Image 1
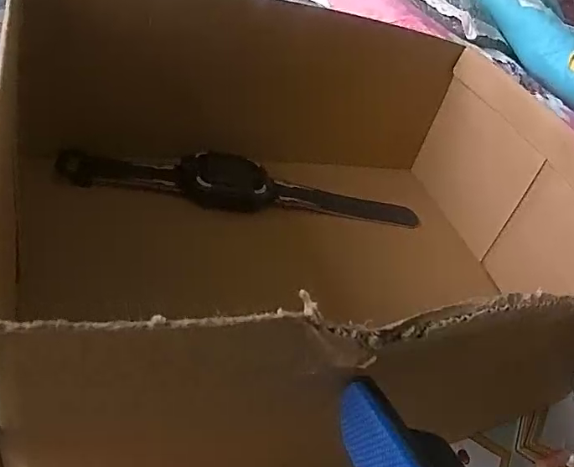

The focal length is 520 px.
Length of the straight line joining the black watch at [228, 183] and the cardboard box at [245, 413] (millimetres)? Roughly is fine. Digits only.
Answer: 189
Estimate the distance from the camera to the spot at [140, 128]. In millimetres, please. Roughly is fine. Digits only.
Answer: 290
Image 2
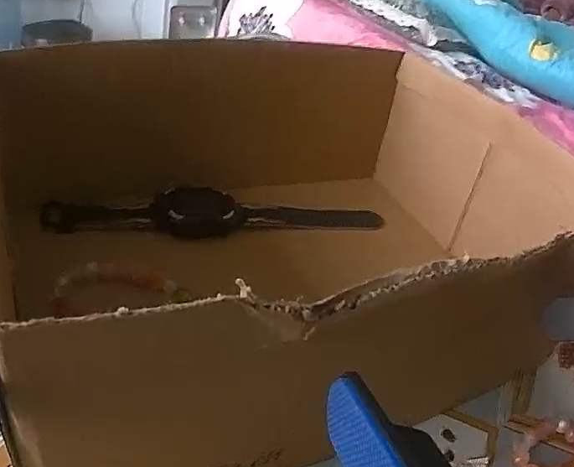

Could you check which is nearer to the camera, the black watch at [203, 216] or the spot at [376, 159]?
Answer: black watch at [203, 216]
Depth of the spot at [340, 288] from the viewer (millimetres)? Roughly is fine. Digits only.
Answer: 306
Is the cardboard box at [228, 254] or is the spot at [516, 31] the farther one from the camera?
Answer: spot at [516, 31]
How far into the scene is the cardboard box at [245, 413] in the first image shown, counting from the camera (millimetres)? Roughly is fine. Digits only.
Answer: 114
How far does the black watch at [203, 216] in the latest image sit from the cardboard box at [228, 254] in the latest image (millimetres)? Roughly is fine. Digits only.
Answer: 28
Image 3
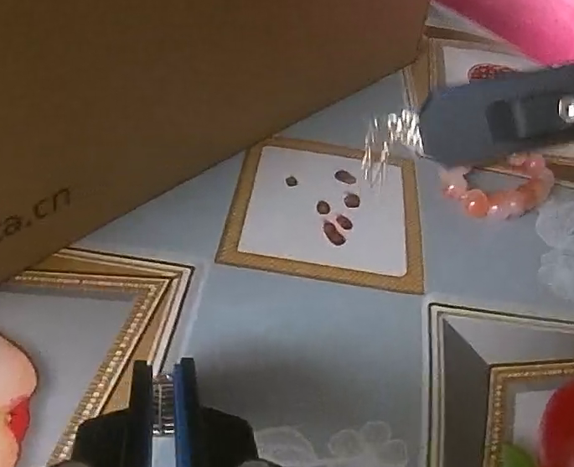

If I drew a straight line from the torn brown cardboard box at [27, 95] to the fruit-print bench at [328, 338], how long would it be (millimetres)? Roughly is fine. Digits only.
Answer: 105
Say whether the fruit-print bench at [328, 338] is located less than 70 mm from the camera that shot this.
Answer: no
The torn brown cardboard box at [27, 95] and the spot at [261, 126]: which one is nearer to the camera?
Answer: torn brown cardboard box at [27, 95]
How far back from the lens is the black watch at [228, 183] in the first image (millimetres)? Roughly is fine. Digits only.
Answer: 288
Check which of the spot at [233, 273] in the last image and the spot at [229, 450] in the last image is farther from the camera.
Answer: spot at [233, 273] in the last image
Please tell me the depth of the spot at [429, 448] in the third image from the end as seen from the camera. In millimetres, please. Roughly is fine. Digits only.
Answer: 89
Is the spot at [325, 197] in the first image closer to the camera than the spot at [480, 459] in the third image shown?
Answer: no
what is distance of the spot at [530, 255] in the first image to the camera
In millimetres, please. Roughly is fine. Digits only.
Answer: 299
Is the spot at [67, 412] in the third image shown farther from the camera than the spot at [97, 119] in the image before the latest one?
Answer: no
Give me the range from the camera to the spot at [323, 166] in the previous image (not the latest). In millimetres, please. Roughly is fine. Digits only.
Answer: 391
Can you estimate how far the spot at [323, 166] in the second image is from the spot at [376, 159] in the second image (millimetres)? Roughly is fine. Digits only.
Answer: 49
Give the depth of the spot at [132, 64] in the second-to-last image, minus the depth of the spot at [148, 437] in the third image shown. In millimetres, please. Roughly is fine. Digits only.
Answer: 192
